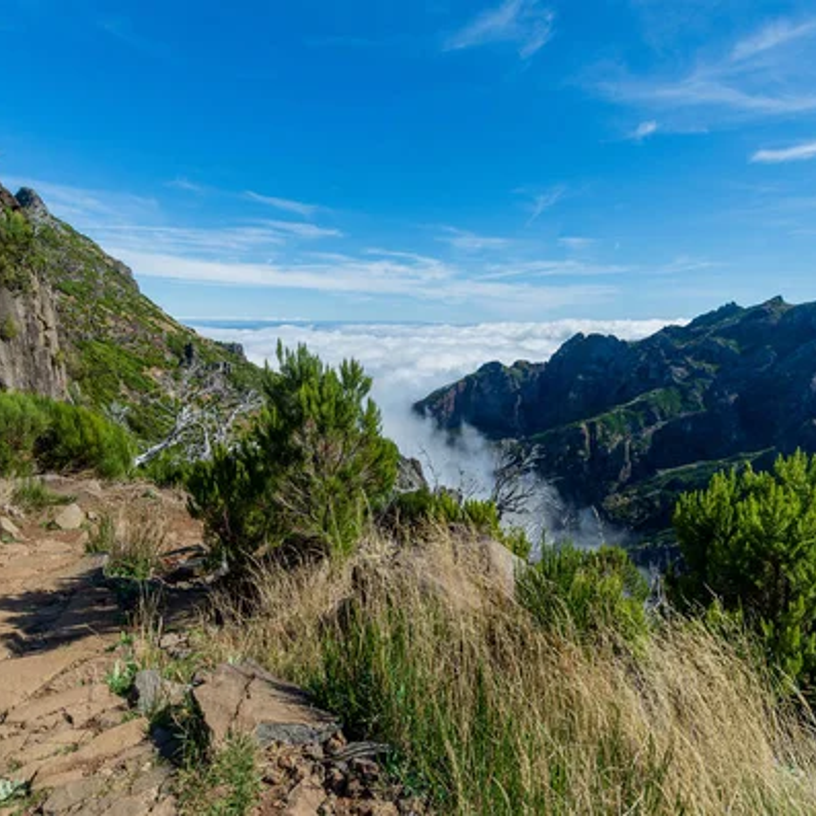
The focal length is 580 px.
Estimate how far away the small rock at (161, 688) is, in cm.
335.6
